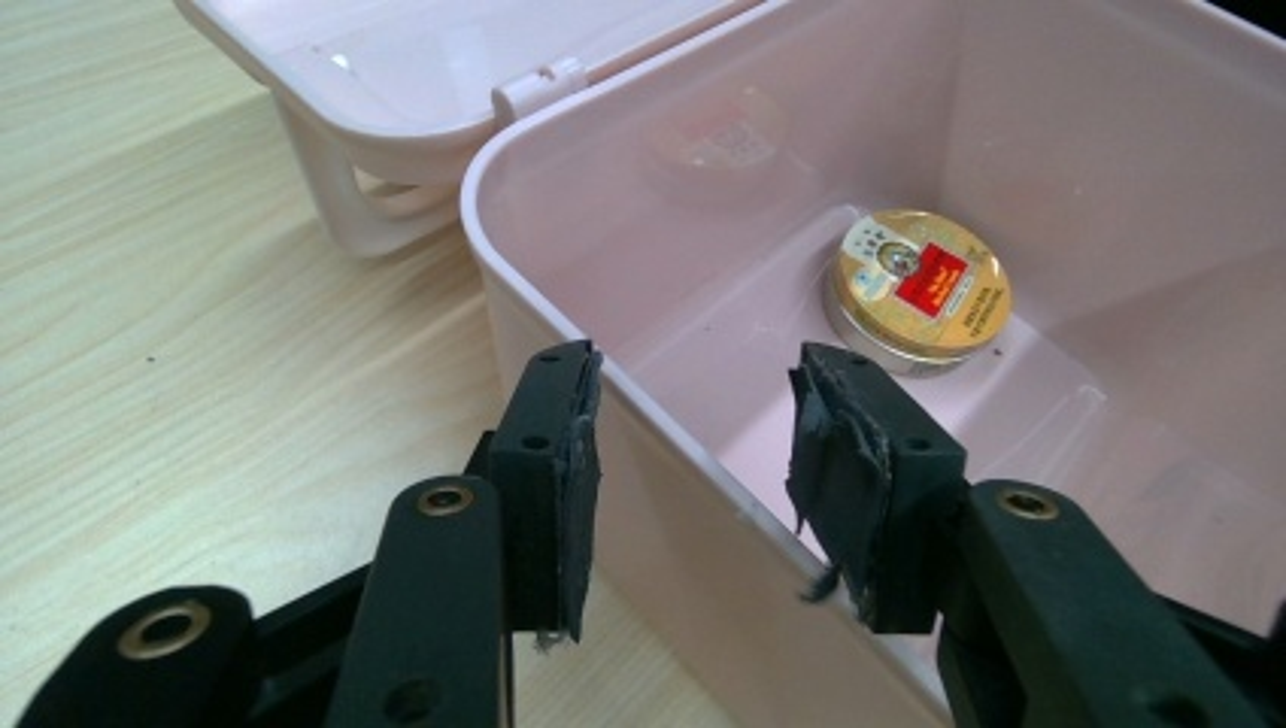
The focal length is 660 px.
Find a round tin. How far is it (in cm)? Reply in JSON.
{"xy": [917, 283], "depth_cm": 25.6}
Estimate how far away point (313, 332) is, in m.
0.247
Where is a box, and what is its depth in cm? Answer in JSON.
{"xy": [1069, 122], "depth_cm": 22.7}
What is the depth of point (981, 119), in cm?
24.9
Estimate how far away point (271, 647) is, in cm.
6.1
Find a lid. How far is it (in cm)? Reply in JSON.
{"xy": [395, 65], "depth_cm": 19.6}
